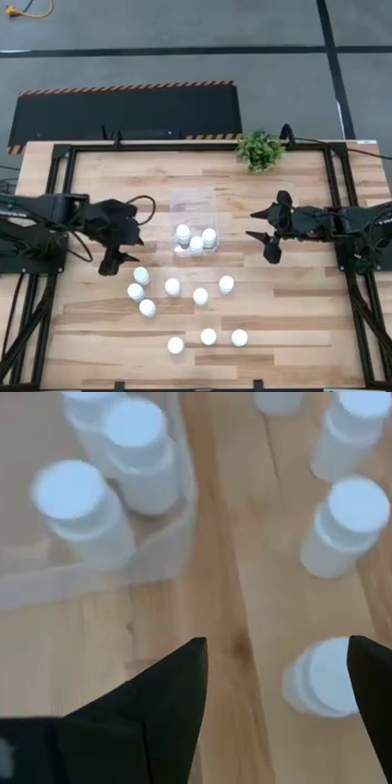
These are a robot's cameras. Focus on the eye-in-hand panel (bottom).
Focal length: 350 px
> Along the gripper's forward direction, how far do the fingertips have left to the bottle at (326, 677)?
Something like 4.5 centimeters.
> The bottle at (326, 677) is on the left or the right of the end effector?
Right.
